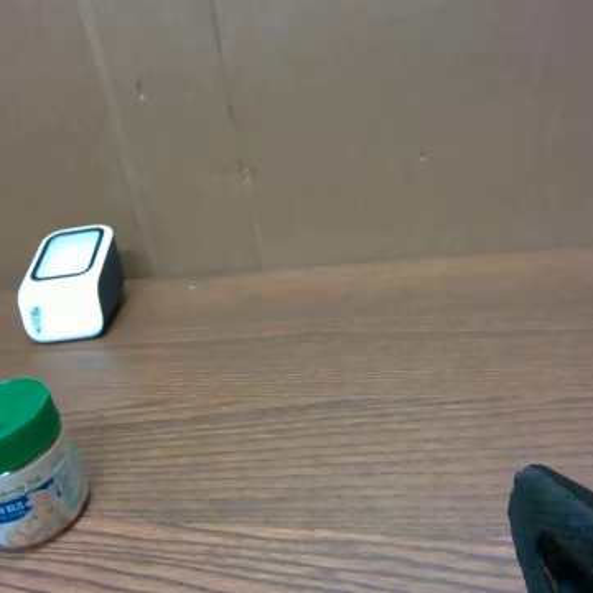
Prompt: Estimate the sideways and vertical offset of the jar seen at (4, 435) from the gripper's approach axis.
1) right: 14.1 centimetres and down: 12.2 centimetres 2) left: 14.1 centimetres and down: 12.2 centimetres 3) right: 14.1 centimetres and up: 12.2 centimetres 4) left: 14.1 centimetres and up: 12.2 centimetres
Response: 2)

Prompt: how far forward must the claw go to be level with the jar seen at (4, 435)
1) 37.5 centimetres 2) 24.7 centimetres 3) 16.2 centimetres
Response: 3)

